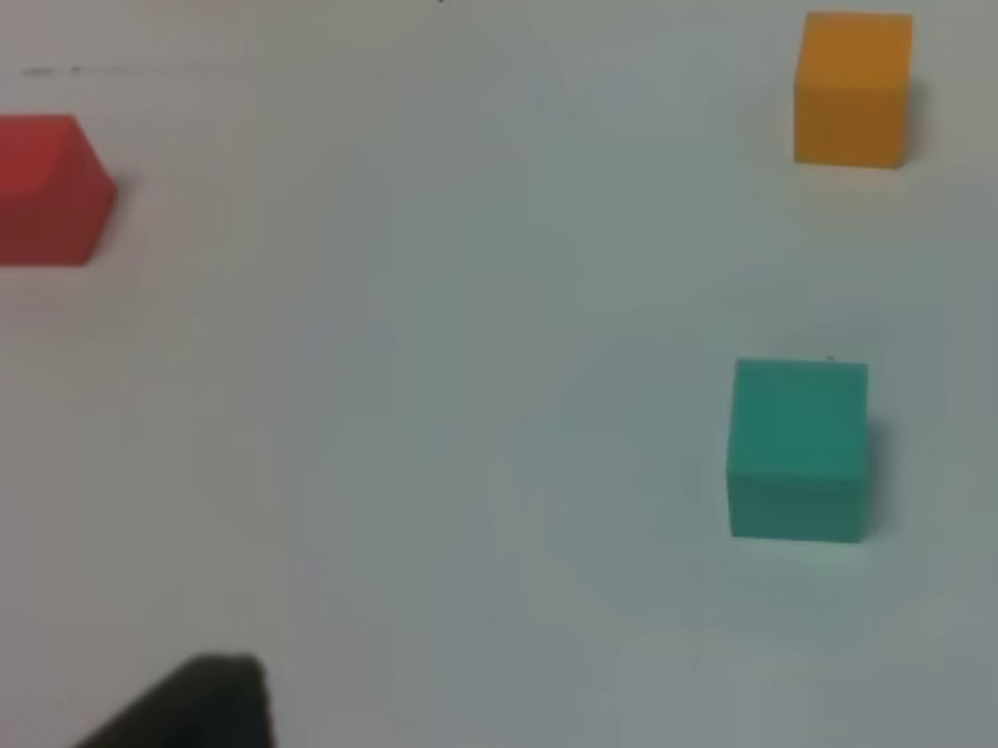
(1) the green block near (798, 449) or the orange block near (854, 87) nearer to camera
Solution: The green block.
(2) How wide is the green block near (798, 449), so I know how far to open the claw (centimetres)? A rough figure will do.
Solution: Approx. 4 centimetres.
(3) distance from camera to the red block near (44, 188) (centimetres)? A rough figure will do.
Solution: Approx. 48 centimetres.
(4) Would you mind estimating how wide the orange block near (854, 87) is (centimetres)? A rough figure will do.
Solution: Approx. 4 centimetres.
